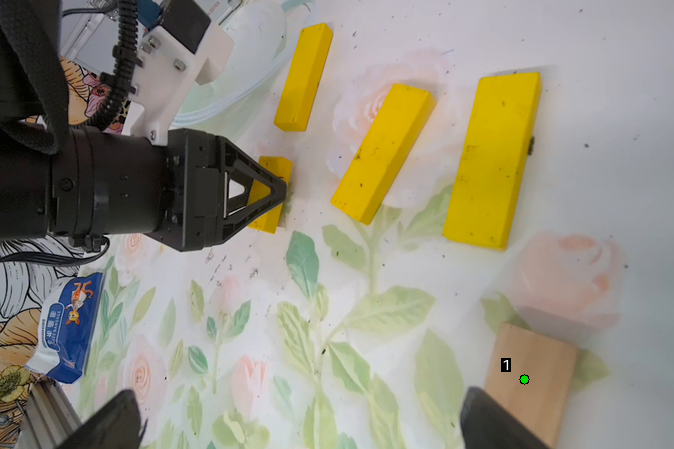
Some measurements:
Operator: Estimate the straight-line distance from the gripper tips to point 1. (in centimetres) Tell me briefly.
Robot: Approximately 11.6 cm.
